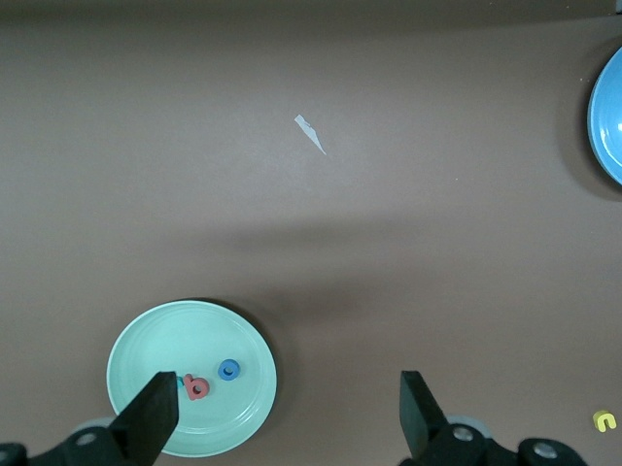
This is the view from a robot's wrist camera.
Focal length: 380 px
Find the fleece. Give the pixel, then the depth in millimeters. I can't spot any fleece.
How much distance separates the camera from the surface at (232, 414)? Answer in millimeters. 469 mm
Give me the range from the camera to the surface at (226, 232). Answer in millimeters. 447 mm
At which pixel can you see a green plate, and how far away, in millimeters? (147, 330), 449 mm
